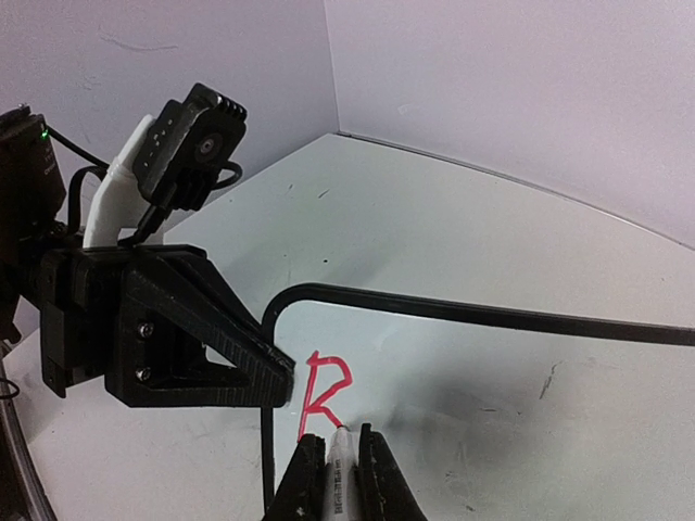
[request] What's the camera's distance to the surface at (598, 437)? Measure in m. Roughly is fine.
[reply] Roughly 0.11 m
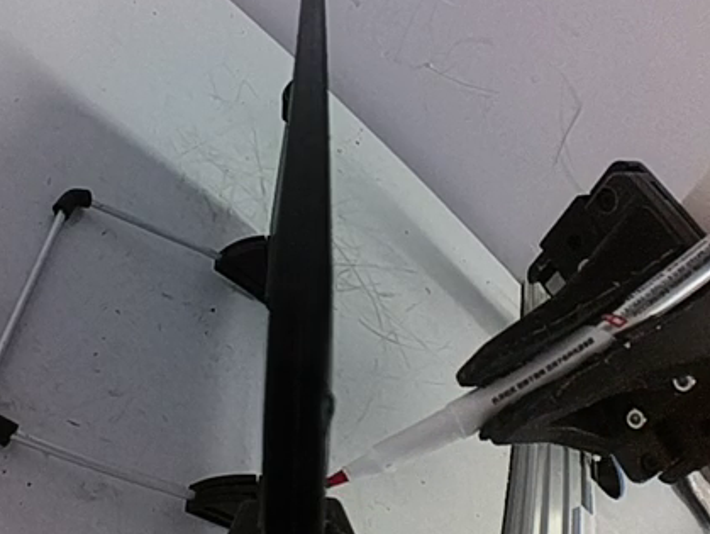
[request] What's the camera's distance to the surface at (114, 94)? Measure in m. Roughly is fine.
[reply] Roughly 0.39 m
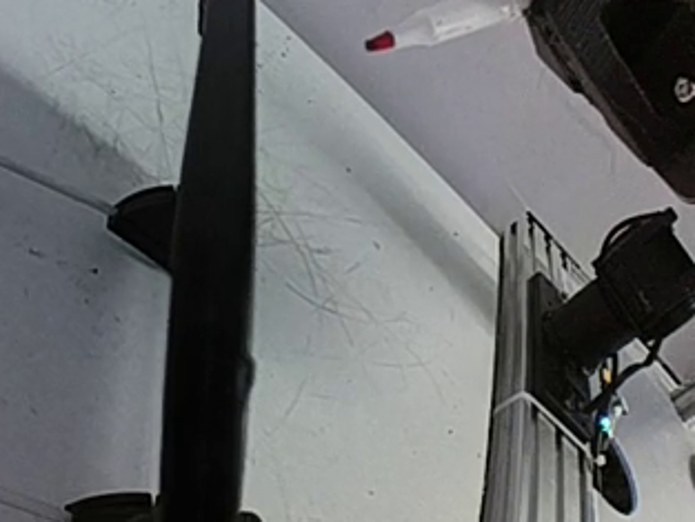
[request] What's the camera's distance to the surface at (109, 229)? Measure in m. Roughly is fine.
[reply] Roughly 0.35 m
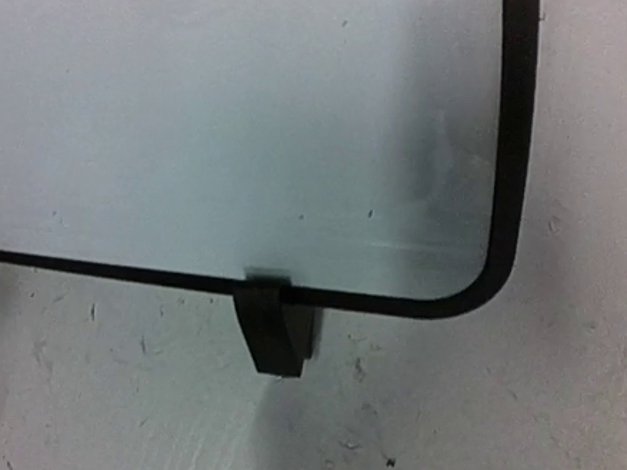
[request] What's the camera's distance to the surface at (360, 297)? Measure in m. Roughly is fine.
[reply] Roughly 0.12 m
